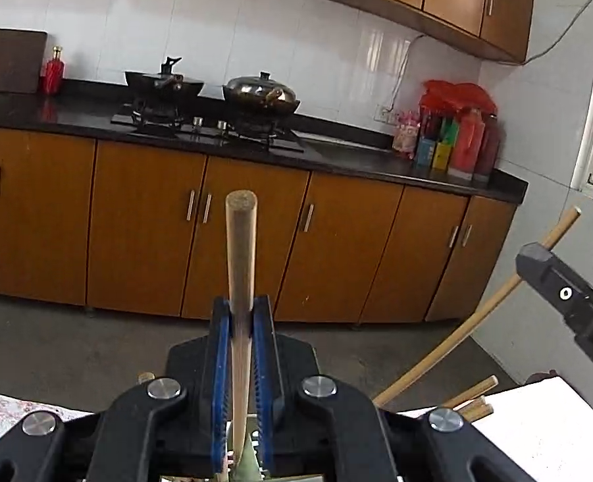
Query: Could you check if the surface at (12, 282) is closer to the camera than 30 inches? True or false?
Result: False.
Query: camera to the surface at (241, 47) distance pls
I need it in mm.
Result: Roughly 1730 millimeters.
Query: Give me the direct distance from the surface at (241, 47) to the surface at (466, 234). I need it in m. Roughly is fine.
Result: Roughly 1.37 meters.
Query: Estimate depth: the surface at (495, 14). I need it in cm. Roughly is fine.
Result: Roughly 165 centimeters.
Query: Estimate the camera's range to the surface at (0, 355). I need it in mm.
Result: Roughly 1094 millimeters.
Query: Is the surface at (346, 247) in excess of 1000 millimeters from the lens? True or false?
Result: True.
